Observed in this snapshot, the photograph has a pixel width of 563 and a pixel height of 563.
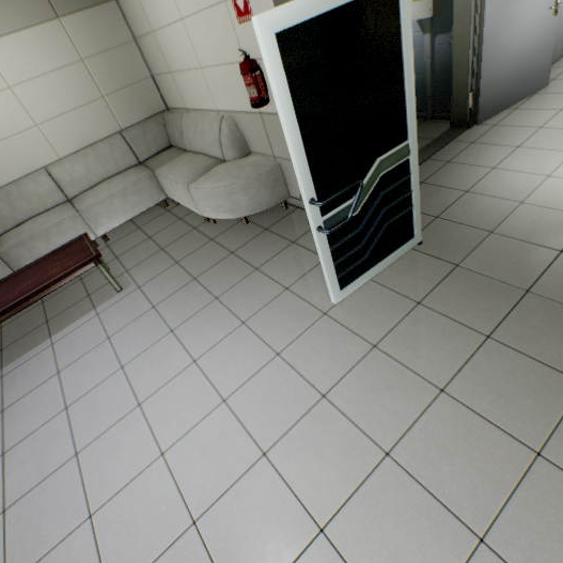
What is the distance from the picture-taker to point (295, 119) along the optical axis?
1.87 metres

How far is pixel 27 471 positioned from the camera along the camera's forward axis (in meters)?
2.48

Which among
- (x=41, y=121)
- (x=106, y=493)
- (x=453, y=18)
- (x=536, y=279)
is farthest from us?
(x=41, y=121)

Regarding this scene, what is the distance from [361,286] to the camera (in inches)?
113

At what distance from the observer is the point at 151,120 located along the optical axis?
5357 mm

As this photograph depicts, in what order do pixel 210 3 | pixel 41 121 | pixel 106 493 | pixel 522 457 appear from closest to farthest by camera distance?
pixel 522 457 < pixel 106 493 < pixel 210 3 < pixel 41 121

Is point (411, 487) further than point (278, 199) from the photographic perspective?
No

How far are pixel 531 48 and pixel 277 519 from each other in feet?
18.3

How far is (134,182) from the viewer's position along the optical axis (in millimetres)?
4871

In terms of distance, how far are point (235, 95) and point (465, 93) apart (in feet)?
9.11

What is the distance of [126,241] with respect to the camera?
482 centimetres

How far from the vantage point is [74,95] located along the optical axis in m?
4.75

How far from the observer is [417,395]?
2078mm

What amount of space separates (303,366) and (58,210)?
4299 mm

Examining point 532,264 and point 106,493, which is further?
point 532,264

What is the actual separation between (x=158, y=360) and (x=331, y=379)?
150 centimetres

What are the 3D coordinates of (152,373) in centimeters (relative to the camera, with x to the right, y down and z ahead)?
(-106, 75, 283)

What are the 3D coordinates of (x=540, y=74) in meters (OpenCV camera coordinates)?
(3.36, -2.71, 4.37)

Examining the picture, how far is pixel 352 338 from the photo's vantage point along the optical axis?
8.25 feet

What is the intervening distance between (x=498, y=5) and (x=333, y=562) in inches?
201

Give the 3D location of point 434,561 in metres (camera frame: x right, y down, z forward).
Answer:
(0.66, 1.21, 1.54)

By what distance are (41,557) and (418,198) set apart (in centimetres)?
344

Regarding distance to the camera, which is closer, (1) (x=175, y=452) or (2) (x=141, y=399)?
(1) (x=175, y=452)
